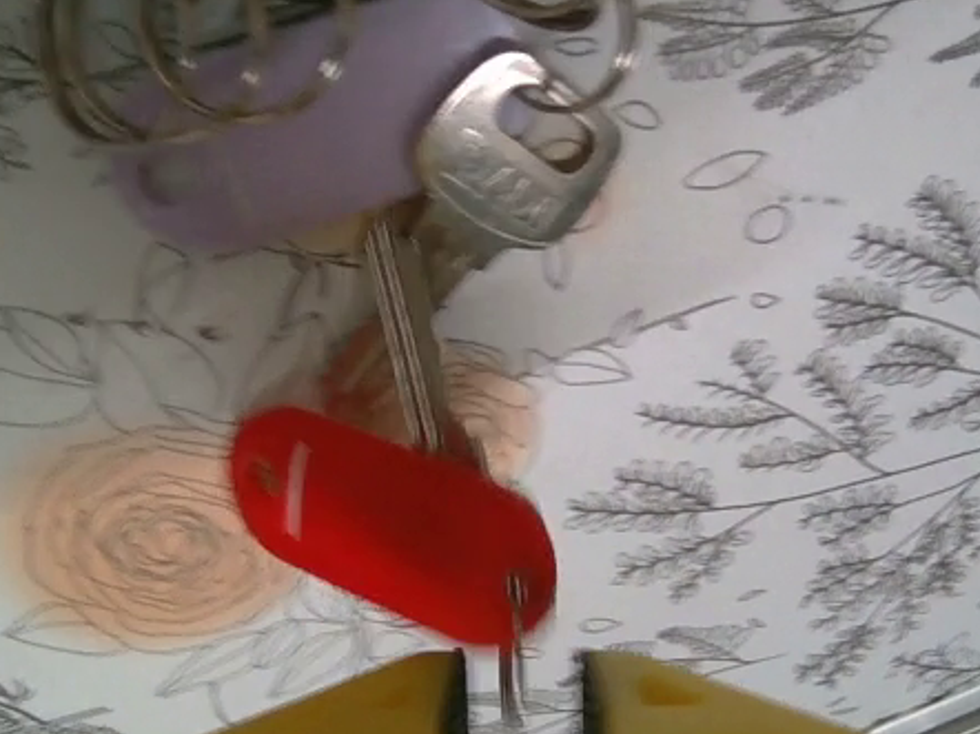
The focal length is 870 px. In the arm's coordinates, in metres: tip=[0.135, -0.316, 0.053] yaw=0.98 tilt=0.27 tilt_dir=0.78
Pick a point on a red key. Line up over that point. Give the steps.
Red key: at (391, 517)
Going straight down, the gripper lands at: (509, 646)
Gap right in the picture ≈ -0.011 m
Gap up in the picture ≈ 0.013 m
Picture right, in the arm's axes = (cos(yaw), sin(yaw)) = (cos(0.98), sin(0.98)) = (0.557, 0.830)
Picture up, in the arm's axes = (-sin(yaw), cos(yaw)) = (-0.830, 0.557)
Move = gap right × picture right + gap up × picture up = -0.011 × (0.557, 0.830) + 0.013 × (-0.830, 0.557) = (-0.017, -0.002) m
New position = tip + move = (0.135, -0.316) + (-0.017, -0.002) = (0.118, -0.318) m
Distance to move = √((-0.017)² + (-0.002)²) = 0.017 m
Lined up to begin with (within 0.02 m)? 0.017 < 0.02, so yes
